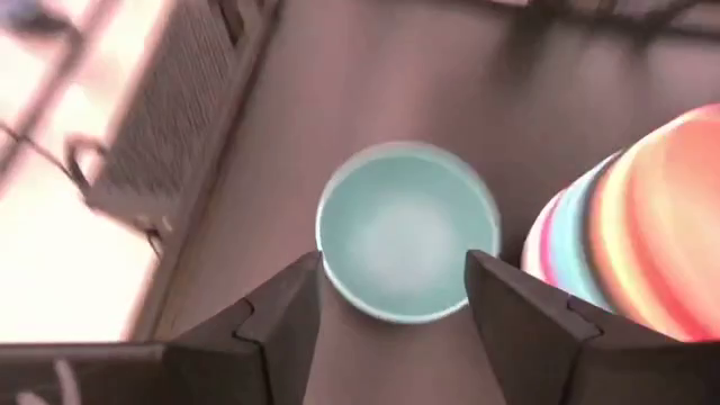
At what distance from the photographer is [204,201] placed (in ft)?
1.21

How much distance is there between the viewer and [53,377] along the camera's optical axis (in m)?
0.04

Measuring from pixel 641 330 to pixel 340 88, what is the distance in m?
0.41

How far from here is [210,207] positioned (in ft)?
1.21

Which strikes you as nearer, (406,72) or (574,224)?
(574,224)

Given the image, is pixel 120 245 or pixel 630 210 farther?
pixel 120 245

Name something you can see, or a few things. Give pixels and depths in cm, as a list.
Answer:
- teal bowl (406, 230): 32.5 cm

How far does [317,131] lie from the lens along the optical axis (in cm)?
40.5

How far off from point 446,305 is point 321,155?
202 mm

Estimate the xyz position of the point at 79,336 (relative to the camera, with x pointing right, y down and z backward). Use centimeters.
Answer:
(-25.4, 11.7, -32.3)

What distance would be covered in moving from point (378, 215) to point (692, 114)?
0.22m

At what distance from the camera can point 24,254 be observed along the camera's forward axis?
34.9 centimetres

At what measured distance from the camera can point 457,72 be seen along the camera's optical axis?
17.29 inches

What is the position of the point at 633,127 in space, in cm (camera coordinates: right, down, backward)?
(31.4, -9.1, -41.7)

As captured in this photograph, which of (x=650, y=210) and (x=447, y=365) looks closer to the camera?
(x=650, y=210)

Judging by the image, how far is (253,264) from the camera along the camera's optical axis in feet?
1.15

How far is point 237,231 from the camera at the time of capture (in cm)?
36.0

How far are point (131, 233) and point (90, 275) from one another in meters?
0.05
